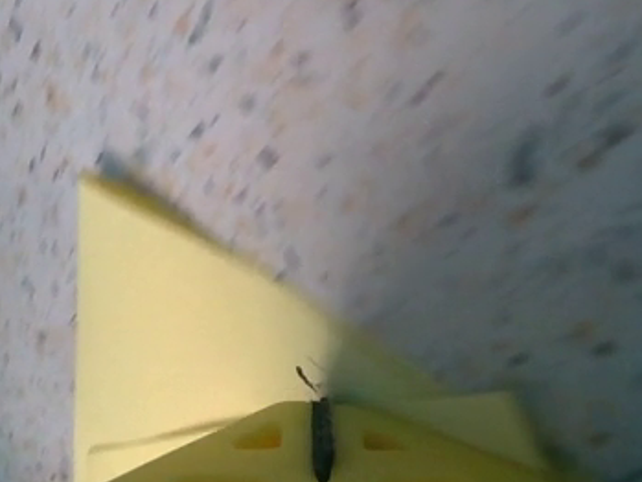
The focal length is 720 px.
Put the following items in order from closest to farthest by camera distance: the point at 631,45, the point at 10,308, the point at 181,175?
the point at 631,45
the point at 181,175
the point at 10,308

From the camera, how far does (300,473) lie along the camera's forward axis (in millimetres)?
73

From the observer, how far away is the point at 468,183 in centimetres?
7.4

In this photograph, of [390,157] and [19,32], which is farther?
[19,32]

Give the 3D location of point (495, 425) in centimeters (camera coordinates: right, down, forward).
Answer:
(1.9, 2.0, 7.9)

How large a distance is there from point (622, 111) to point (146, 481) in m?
0.056

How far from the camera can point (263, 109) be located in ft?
0.298

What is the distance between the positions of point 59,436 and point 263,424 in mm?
88

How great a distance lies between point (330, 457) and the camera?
0.076 metres

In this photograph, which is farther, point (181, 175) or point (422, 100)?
point (181, 175)

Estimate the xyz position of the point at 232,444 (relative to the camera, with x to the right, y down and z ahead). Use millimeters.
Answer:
(-10, 22, 80)

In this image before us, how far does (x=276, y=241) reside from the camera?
0.096m

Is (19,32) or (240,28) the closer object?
(240,28)

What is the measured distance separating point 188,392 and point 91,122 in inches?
1.84

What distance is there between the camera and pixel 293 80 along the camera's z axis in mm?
86

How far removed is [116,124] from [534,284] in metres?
0.071

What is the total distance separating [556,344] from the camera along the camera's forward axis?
73 millimetres

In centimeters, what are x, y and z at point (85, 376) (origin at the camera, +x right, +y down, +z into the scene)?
(-4.5, 2.6, 14.0)

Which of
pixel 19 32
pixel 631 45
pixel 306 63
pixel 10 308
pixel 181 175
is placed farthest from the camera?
pixel 10 308

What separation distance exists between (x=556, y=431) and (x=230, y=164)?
0.170 feet

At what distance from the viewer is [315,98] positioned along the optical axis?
8.5 cm

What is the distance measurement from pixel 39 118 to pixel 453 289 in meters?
0.086

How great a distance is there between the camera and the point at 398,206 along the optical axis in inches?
3.20
